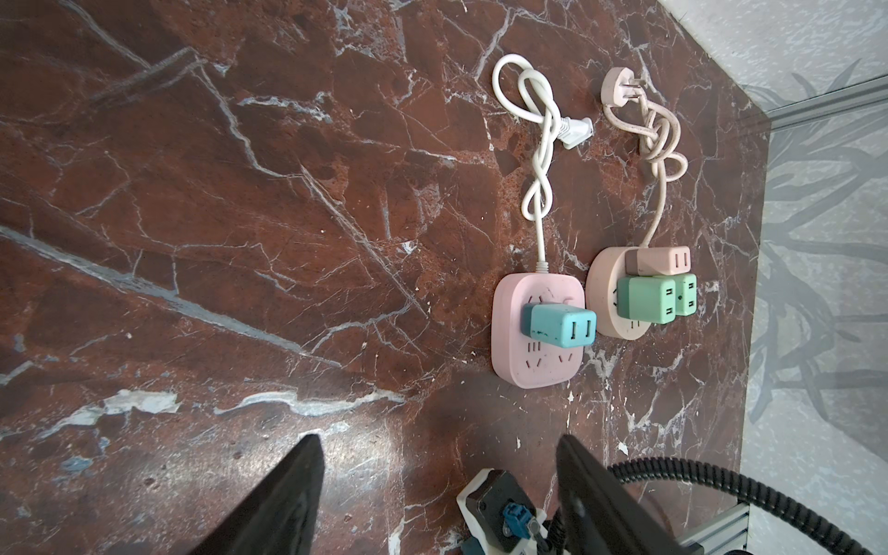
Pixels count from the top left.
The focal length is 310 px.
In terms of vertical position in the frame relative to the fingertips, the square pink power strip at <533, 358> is further up.
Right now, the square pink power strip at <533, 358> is 0.21 m from the gripper tips.
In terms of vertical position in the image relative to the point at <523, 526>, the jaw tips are further up.
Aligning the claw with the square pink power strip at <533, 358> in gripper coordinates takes 0.09 m right and 0.10 m down.
